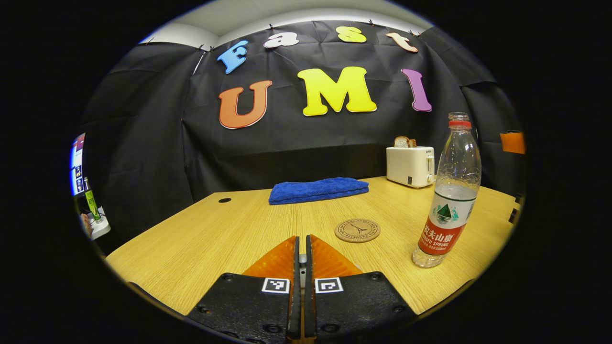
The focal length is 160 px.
> Work out how far the surface at 242,211 is from the surface at 223,176. Measure in centimeters. Just the number.
36.9
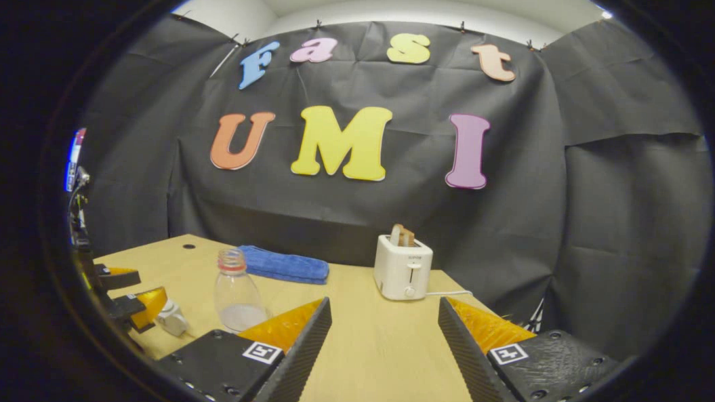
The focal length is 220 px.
> Work out how far the surface at 391,141 is from the surface at 238,74. Measure in centimeters. Just the number.
98.4
